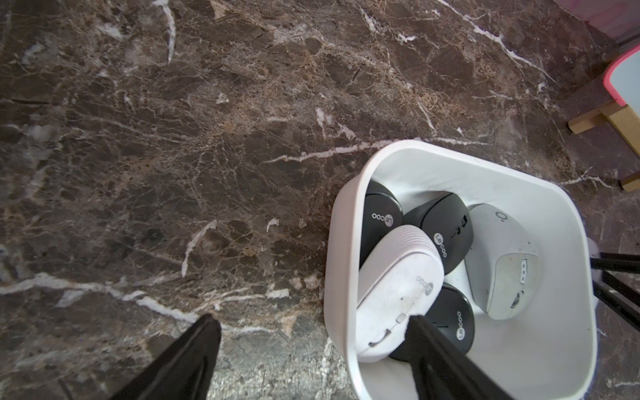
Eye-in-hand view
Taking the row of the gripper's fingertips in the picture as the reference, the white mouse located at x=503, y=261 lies above it.
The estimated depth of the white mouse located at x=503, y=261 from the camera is 0.209 meters.
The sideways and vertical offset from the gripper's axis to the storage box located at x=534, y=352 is 0.210 meters right and 0.129 meters down.
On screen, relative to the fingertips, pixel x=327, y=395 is lower.
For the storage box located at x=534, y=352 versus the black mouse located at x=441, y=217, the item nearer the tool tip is the black mouse.
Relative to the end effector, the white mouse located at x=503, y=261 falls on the right.
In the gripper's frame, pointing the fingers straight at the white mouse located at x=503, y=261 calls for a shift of 0.178 meters right and 0.056 meters down.
